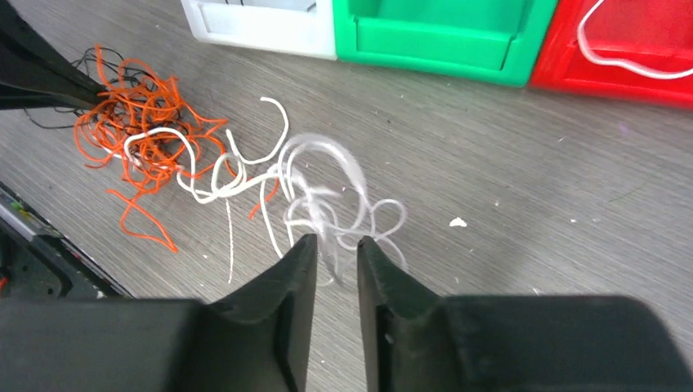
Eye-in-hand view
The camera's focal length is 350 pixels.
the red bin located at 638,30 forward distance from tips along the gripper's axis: 131mm
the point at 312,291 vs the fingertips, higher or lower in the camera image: lower
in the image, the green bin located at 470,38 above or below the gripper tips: above
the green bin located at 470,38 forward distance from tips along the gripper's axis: 117mm
